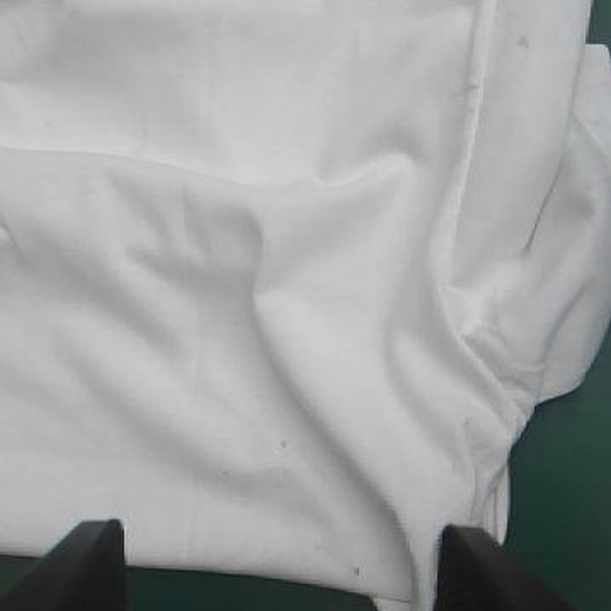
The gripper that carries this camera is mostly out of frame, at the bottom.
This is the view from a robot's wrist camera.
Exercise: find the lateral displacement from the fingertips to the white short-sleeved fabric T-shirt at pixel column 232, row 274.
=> 1.8 cm to the left.
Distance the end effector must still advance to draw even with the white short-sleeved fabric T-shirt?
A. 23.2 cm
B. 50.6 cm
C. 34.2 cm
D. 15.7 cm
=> A. 23.2 cm
